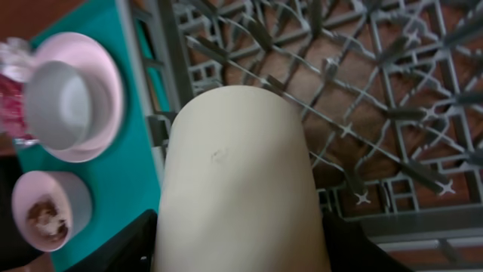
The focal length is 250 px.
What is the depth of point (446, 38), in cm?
21.4
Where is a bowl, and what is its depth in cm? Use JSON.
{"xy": [59, 186], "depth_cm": 33.4}
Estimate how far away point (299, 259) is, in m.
0.070
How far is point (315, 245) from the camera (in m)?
0.077
